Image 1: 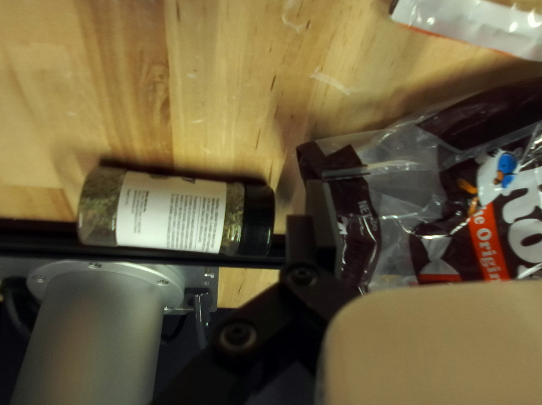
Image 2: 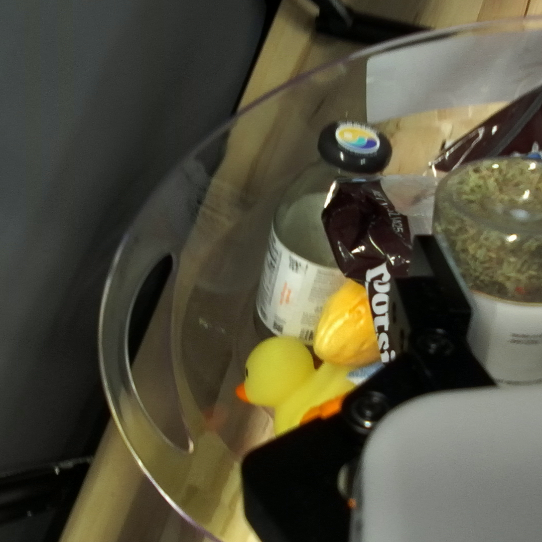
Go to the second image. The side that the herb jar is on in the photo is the right.
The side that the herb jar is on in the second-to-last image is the left.
